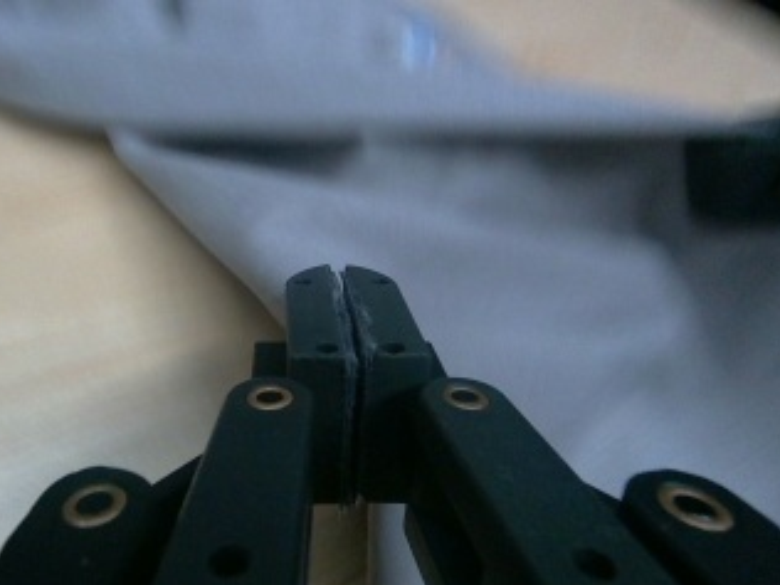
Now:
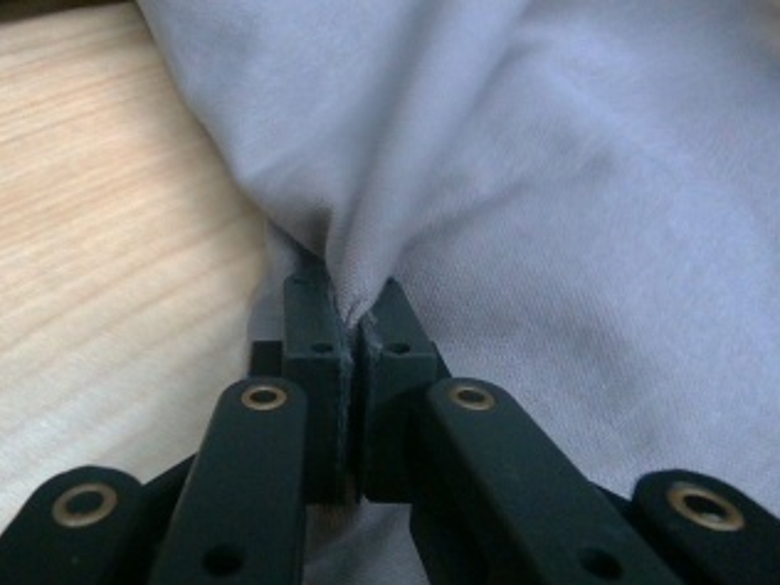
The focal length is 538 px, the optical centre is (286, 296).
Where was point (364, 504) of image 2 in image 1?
moved
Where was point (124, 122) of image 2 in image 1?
hidden
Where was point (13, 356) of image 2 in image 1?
out of view
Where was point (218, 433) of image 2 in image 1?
on the gripper
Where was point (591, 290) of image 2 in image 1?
out of view
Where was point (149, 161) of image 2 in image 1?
hidden
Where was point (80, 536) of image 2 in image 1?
on the gripper
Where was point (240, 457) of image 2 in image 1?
on the gripper
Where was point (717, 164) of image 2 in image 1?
out of view
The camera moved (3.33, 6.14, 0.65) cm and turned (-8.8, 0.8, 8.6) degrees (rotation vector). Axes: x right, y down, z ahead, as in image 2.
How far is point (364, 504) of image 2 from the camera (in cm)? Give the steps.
Match in image 1: it moved, so can't triangulate
Depth ≈ 8.6 cm
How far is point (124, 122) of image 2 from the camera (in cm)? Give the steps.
Match in image 1: hidden, so can't triangulate
Depth ≈ 14.4 cm
